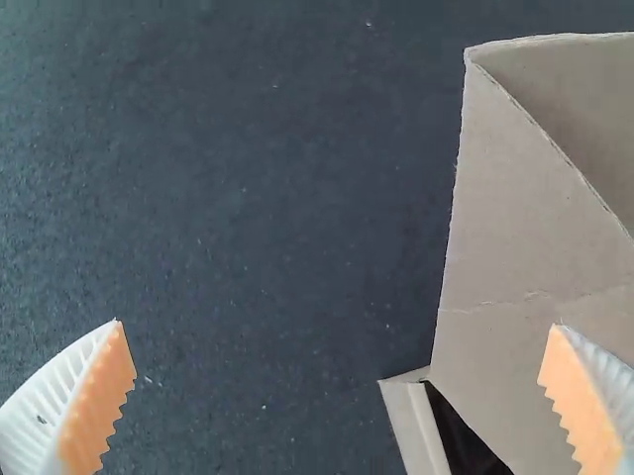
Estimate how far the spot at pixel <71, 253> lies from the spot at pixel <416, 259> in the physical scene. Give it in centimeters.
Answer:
The distance is about 19.4 cm.
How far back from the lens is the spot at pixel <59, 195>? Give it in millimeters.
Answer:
Somewhere near 287 mm.
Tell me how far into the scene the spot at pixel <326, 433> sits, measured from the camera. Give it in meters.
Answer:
Around 0.264 m.
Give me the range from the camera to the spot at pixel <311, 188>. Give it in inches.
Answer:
It's about 11.6 in away.
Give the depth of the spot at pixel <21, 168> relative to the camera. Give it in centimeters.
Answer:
Somewhere near 28.9 cm.
